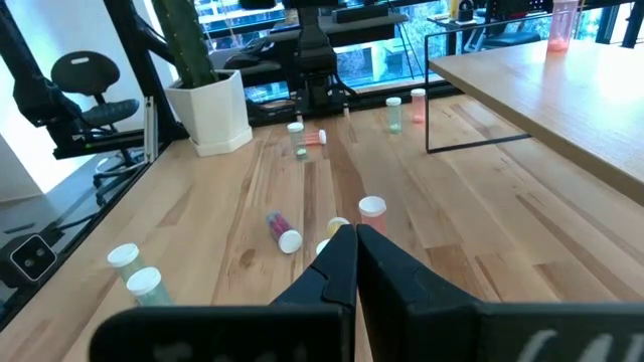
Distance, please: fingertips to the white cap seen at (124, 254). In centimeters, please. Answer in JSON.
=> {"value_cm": 29.6}
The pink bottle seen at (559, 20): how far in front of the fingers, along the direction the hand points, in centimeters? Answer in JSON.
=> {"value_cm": 33.8}
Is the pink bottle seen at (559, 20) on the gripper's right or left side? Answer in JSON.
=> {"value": "right"}
